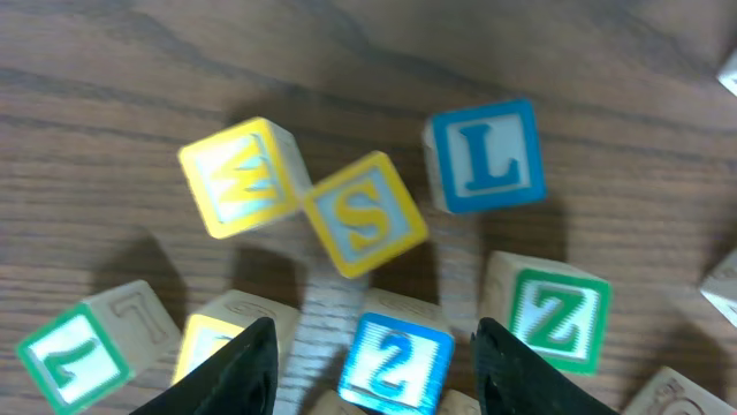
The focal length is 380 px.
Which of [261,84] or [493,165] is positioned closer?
[493,165]

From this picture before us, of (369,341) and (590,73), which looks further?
(590,73)

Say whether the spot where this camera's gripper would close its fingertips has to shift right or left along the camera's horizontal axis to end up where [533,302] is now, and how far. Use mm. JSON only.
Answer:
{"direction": "right", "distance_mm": 51}

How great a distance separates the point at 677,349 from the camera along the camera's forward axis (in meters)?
0.142

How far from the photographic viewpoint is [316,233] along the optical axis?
14.7 centimetres

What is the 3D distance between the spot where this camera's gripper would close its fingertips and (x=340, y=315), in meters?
0.054

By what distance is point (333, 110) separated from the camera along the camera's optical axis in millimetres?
145

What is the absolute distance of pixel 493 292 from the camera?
0.131 metres

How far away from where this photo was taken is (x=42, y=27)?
0.149m

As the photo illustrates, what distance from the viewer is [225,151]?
116 millimetres

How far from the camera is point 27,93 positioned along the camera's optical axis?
5.93 inches

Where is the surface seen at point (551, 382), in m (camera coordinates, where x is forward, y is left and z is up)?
(0.063, -0.031, -0.030)

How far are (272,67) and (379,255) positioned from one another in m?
0.086

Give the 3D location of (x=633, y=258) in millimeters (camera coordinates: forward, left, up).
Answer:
(141, -100, -19)

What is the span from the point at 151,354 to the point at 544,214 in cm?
15.2

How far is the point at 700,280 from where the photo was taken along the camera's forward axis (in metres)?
0.140

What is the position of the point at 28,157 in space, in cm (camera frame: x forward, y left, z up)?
(15.2, 14.0, 2.1)

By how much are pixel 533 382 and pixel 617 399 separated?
114 mm

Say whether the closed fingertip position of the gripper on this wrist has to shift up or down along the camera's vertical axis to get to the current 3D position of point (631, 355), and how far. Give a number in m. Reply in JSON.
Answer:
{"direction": "down", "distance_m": 0.023}

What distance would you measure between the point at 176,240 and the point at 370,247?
85 millimetres

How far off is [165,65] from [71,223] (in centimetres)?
7.5

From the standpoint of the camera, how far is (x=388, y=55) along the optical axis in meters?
0.143

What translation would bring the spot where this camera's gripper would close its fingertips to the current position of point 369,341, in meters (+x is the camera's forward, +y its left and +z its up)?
(0.021, 0.000, -0.008)

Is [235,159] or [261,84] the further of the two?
[261,84]

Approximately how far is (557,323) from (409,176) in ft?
0.231
